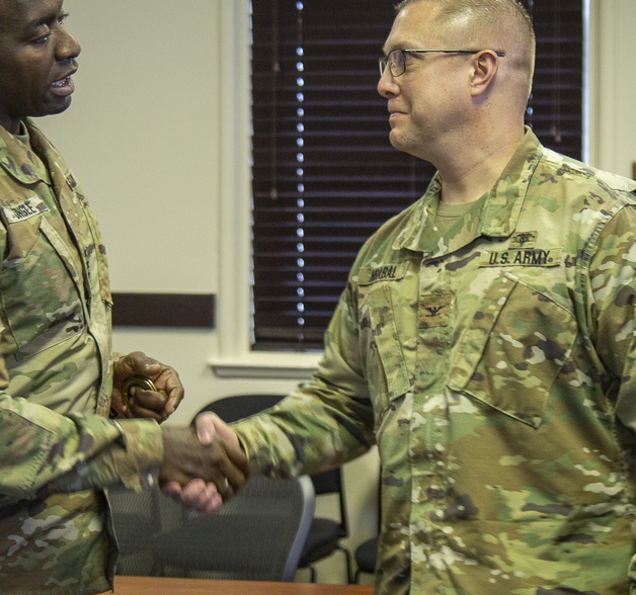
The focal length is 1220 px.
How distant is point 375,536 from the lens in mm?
4518

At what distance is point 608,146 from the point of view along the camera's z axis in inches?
181

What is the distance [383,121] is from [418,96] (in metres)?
2.70

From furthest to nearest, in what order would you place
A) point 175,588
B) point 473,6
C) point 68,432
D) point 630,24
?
1. point 630,24
2. point 175,588
3. point 473,6
4. point 68,432

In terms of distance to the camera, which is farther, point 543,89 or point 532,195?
point 543,89

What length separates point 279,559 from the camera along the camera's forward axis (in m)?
2.92

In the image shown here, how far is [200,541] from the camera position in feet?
9.80

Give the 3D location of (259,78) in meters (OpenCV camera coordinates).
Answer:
(-0.23, -0.87, 4.83)

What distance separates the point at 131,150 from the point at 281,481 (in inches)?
86.7

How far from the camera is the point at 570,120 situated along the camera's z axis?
476 centimetres

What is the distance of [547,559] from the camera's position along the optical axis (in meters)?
1.87

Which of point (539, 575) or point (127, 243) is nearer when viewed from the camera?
point (539, 575)

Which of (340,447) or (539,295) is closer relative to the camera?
(539,295)

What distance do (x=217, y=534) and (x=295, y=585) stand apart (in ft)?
1.07

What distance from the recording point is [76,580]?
1.83 m

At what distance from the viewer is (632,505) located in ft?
6.22

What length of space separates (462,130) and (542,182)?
18 cm

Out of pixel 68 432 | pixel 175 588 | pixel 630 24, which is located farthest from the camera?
pixel 630 24

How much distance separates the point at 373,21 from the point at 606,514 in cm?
320

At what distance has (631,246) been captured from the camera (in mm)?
1869

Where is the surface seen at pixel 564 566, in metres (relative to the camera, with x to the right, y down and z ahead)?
(0.37, 0.41, 1.87)

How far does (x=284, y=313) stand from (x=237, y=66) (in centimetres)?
99

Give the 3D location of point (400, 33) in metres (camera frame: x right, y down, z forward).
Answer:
(0.14, -0.46, 2.16)
